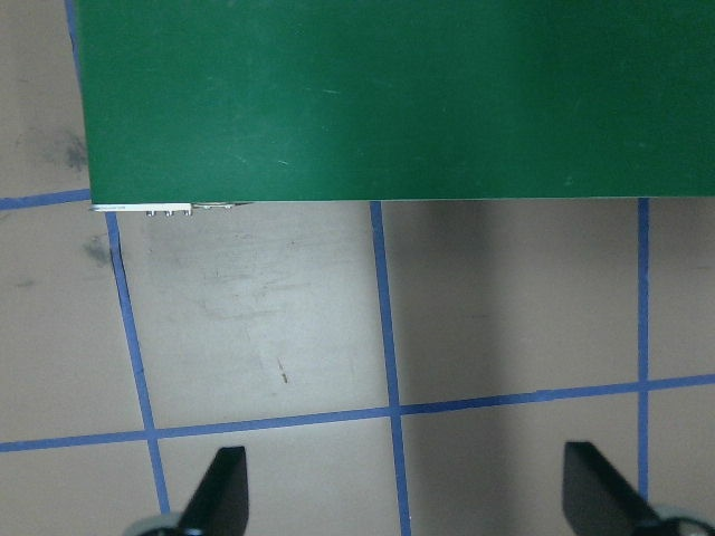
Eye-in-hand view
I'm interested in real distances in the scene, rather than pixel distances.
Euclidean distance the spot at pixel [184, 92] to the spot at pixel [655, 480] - 57 centimetres.
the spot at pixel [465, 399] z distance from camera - 50 centimetres.
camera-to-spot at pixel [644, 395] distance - 50 centimetres.
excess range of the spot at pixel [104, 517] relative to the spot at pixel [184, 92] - 14 centimetres.
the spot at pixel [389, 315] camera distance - 49 centimetres.
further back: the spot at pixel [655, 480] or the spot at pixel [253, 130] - The spot at pixel [655, 480].
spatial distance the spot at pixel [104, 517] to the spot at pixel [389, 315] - 36 centimetres.
